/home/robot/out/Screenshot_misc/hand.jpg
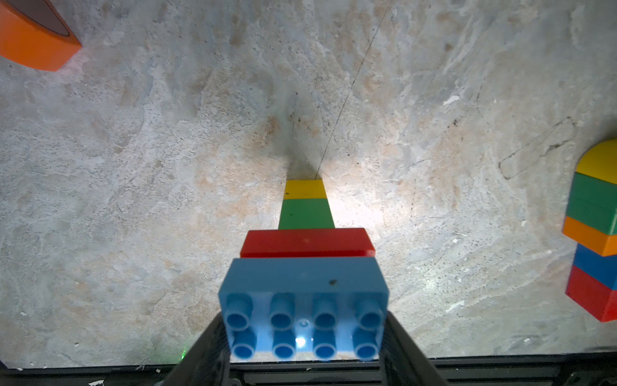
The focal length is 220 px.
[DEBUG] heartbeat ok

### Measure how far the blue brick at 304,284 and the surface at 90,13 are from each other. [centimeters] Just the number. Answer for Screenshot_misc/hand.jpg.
21.9

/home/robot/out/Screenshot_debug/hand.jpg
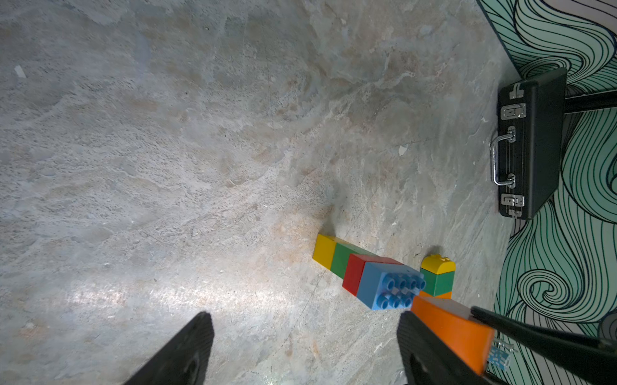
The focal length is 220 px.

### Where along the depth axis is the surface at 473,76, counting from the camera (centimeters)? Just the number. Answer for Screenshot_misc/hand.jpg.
15.4

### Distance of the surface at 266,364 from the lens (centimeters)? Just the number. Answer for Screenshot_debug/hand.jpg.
26.6

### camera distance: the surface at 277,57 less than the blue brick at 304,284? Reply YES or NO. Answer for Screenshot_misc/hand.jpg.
NO

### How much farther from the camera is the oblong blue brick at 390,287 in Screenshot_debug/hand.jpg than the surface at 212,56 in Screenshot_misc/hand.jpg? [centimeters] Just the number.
2.7

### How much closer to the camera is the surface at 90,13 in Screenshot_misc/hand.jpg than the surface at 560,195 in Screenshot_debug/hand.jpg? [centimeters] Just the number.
48.2

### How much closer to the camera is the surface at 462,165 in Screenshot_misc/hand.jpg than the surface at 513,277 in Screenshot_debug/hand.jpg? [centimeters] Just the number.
49.4

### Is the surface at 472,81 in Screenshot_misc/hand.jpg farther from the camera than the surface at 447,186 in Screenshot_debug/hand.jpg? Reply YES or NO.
NO

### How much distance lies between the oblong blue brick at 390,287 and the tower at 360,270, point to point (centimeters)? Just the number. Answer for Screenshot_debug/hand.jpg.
2.8

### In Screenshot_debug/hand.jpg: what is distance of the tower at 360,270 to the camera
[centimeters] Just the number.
19.8

